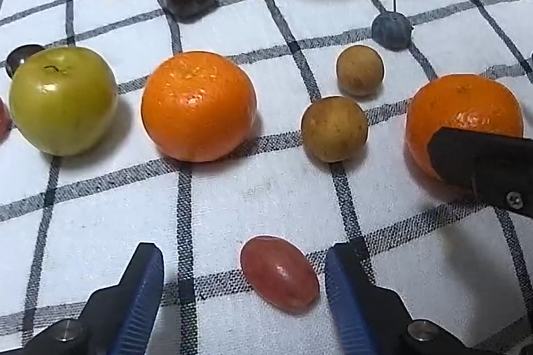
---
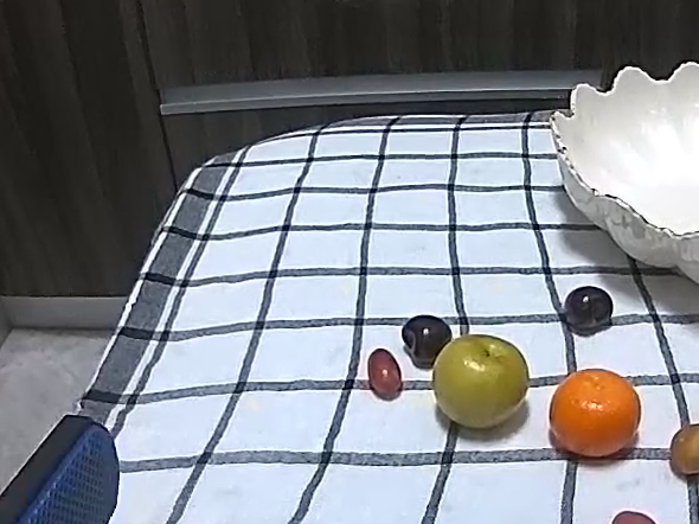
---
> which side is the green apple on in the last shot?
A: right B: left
A
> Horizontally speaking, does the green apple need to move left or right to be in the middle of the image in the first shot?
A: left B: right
B
